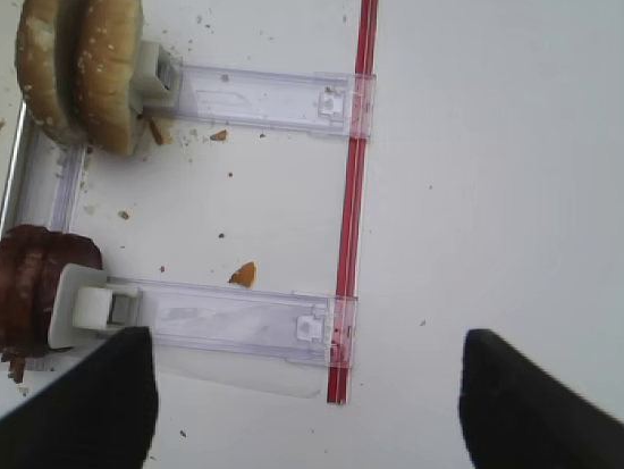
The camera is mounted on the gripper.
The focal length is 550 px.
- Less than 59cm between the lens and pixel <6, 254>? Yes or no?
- Yes
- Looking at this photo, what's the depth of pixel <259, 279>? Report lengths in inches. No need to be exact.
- About 12in
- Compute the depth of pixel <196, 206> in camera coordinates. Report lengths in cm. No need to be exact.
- About 32cm
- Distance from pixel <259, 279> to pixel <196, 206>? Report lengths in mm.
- About 56mm
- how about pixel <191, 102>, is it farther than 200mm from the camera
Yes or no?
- Yes
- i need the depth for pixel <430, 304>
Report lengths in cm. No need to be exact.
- About 31cm
